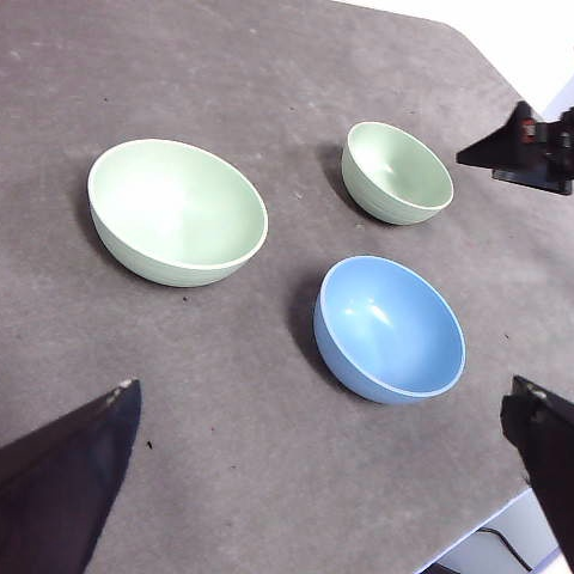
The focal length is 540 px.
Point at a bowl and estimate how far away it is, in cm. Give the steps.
Location: (177, 214)
Endpoints: (111, 148), (234, 271)
Apparent size = √((234 - 111)² + (271 - 148)²) = 174 px
Physical size ≈ 13.7 cm
Depth = focal length · physical size / apparent size = 540 · 13.7 / 174 = 42.5 cm
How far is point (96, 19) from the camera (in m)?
0.613
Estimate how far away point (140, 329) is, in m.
0.403
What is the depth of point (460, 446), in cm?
47.4
